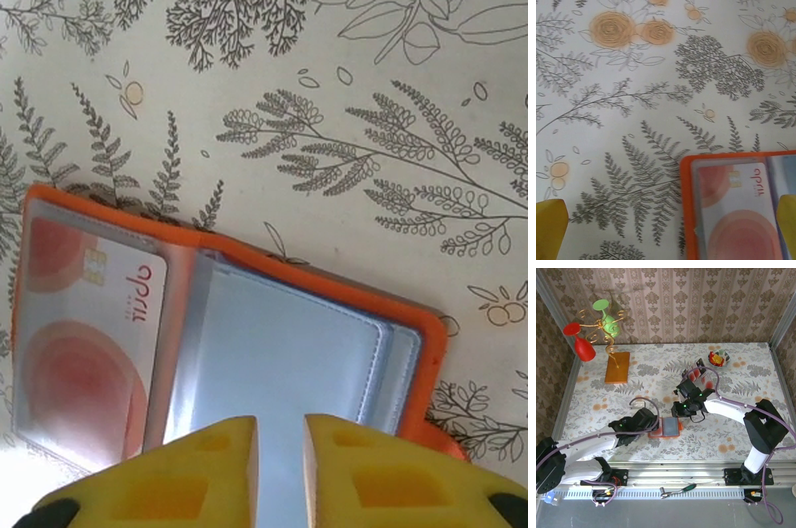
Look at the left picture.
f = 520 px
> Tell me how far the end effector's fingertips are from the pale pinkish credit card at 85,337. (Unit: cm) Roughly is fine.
About 11cm.
